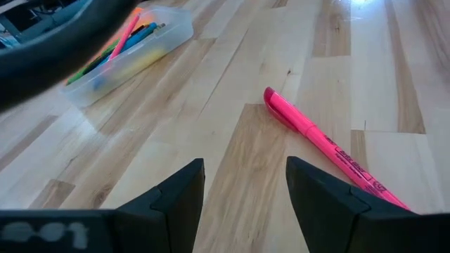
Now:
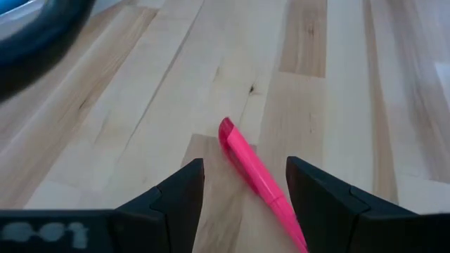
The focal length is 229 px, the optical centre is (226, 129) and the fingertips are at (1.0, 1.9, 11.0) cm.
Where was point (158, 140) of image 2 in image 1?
[220, 110]
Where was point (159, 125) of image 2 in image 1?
[220, 102]
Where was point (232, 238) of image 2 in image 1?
[278, 161]
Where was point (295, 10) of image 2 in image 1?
[322, 18]
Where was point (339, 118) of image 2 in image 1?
[365, 79]
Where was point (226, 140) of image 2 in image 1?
[269, 101]
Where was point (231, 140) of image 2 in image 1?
[273, 99]
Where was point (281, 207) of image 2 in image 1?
[315, 132]
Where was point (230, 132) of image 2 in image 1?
[272, 95]
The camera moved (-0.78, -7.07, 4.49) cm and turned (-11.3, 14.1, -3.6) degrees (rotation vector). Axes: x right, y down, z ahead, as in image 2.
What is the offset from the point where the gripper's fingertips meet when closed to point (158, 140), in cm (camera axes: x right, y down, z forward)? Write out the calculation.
In image 1: (220, 110)
Lens distortion: small
Corrected for the turn = (220, 110) rotated by (11.3, -14.1, 3.6) degrees = (163, 59)
Disparity in y = 59 - 140 = -81 px
Pixels from centre = 59 - 129 = -70 px
Depth = (focal length * move down - pixels from centre * move ahead) / disparity = (229 * (-7.07) - (-70) * 4.49) / (-81) = (-1619.03 - (-314.3)) / (-81) = -1304.73 / (-81) = 16.1 cm
Right of the camera = (x - centre x) * depth / focal length = (158 - 226) * 16.1 / 229 = -4.8 cm
Down from the camera = (y - centre y) * depth / focal length = (140 - 129) * 16.1 / 229 = 0.8 cm
From the fingertips = (right, down, depth) - fingertips = (-4.8, 0.8, 16.1) - (1.0, 1.9, 11.0) = (-5.8, -1.1, 5.1) cm
Is that point where the fingertips would close? no
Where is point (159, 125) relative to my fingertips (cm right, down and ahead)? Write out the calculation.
In image 1: (220, 102)
Lens distortion: small
Corrected for the turn = (220, 102) rotated by (11.3, -14.1, 3.6) degrees = (164, 50)
Disparity in y = 50 - 125 = -75 px
Pixels from centre = 50 - 129 = -79 px
Depth = (focal length * move down - pixels from centre * move ahead) / disparity = (229 * (-7.07) - (-79) * 4.49) / (-75) = (-1619.03 - (-354.71)) / (-75) = -1264.32 / (-75) = 16.9 cm
Right of the camera = (x - centre x) * depth / focal length = (159 - 226) * 16.9 / 229 = -4.9 cm
Down from the camera = (y - centre y) * depth / focal length = (125 - 129) * 16.9 / 229 = -0.3 cm
From the fingertips = (right, down, depth) - fingertips = (-4.9, -0.3, 16.9) - (1.0, 1.9, 11.0) = (-5.9, -2.2, 5.9) cm
Is that point where the fingertips would close? no
